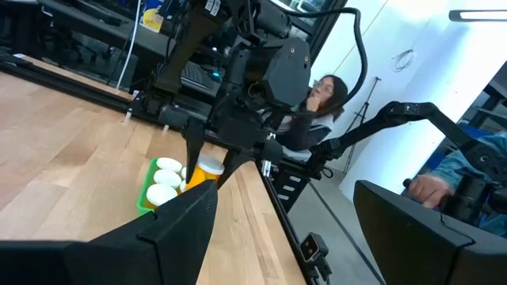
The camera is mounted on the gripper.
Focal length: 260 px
1. To get my fingers lined up with the pill bottle at [210, 169], which way and how far do I move sideways?
Options: left: 8 cm | right: 8 cm
left: 8 cm
2. Determine the axial distance between the fingertips and the pill bottle at [210, 169].
Options: 24 cm | 13 cm | 44 cm | 81 cm
24 cm
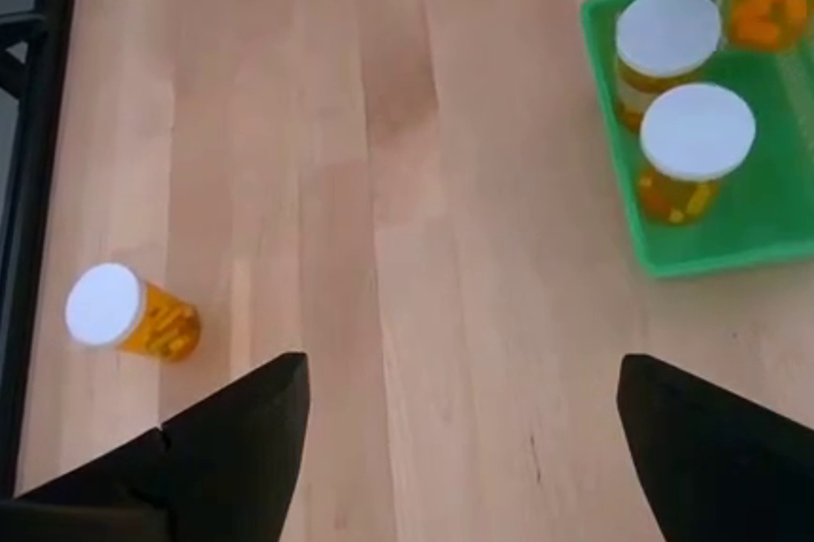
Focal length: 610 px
3. To get my fingers lined up with the white cap at [699, 125], which way and how far do I move sideways?
Options: right: 13 cm | left: 13 cm
right: 13 cm
4. Determine the axial distance between the fingertips and the white cap at [699, 125].
Options: 18 cm | 9 cm | 4 cm | 2 cm
18 cm
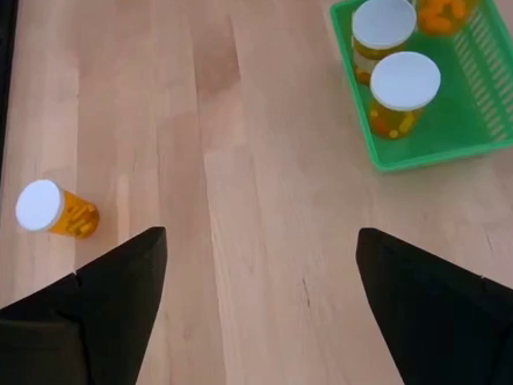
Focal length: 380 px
5. To get my fingers lined up with the cap at [41, 200], which way and how far do I move sideways?
Options: right: 16 cm | left: 16 cm
left: 16 cm
6. Determine the axial distance between the fingertips and the pill bottle at [406, 77].
Options: 18 cm | 27 cm | 12 cm | 8 cm
18 cm
